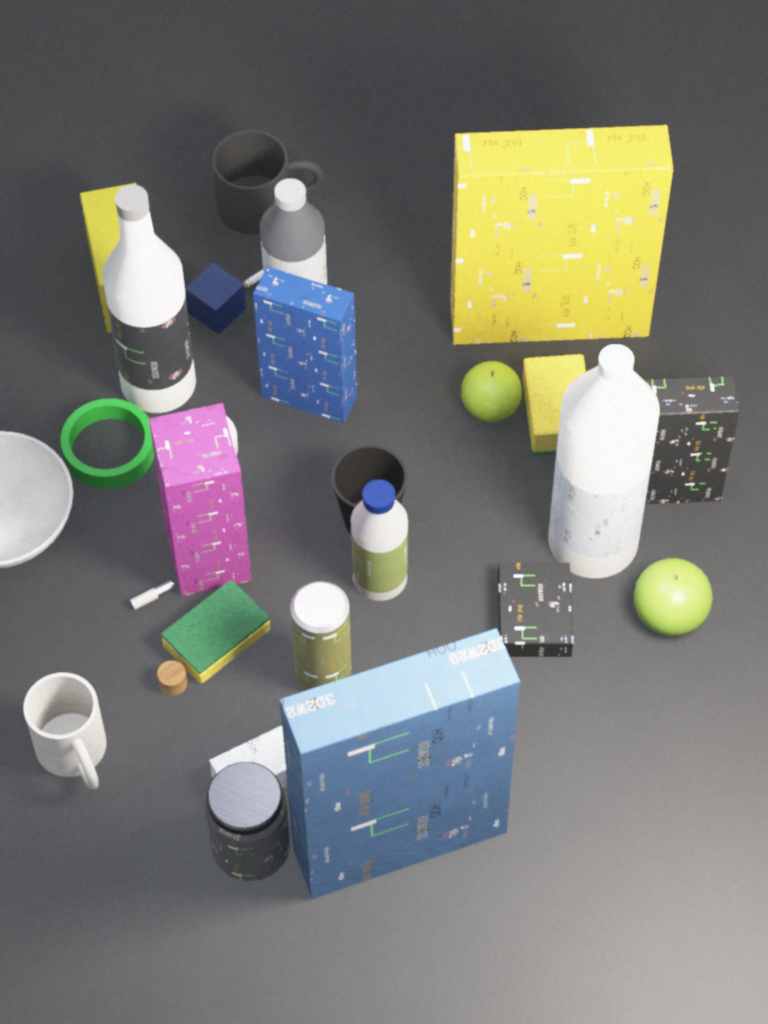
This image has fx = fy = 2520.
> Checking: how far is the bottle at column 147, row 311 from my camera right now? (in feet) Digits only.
7.9
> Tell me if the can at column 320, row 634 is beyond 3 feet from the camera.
Yes.
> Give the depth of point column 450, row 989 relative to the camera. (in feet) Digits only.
7.3
